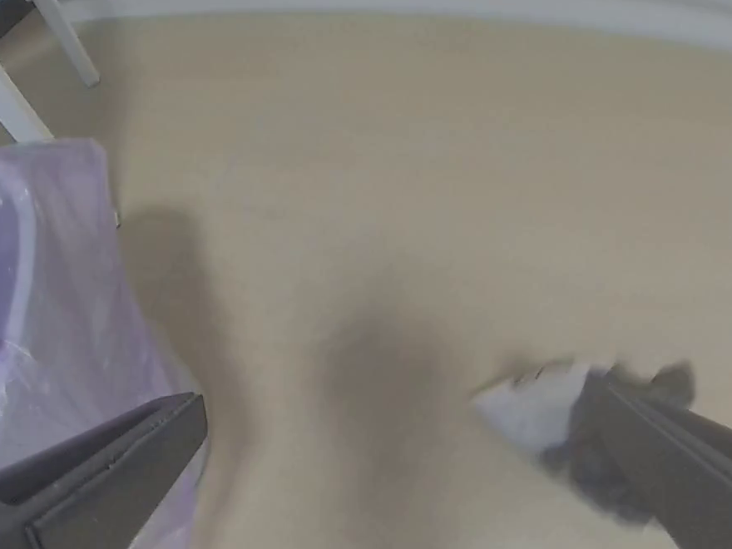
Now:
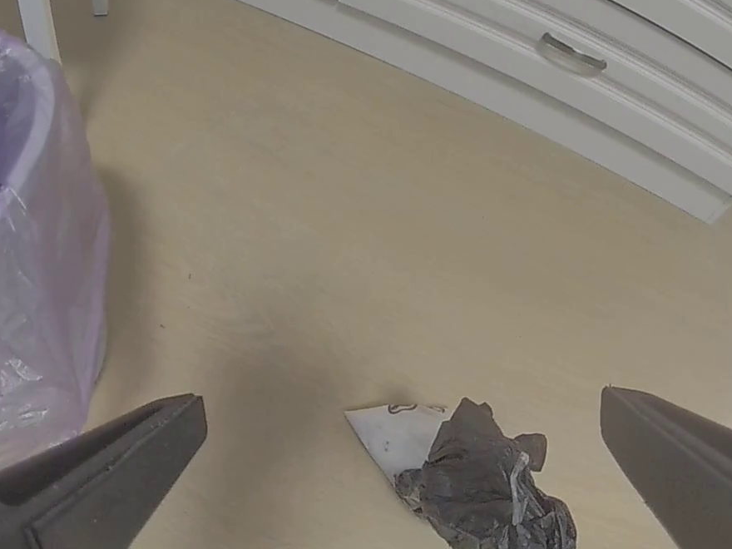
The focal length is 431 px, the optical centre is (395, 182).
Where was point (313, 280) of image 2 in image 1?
[390, 268]
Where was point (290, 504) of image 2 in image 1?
[441, 511]
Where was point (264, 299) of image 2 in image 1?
[348, 306]
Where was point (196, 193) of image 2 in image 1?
[244, 221]
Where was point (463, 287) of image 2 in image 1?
[550, 218]
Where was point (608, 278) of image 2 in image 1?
[700, 152]
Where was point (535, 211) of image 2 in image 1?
[598, 107]
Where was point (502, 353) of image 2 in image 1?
[614, 276]
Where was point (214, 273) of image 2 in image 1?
[288, 297]
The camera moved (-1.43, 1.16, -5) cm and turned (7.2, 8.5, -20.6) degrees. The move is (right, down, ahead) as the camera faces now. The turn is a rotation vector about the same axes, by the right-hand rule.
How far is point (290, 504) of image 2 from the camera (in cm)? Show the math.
In image 1: (441, 511)
Lens distortion: too large to triangulate
Depth by eye ≈ 28.3 cm
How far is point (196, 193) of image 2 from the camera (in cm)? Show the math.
In image 1: (244, 221)
Lens distortion: too large to triangulate
Depth by eye ≈ 47.0 cm
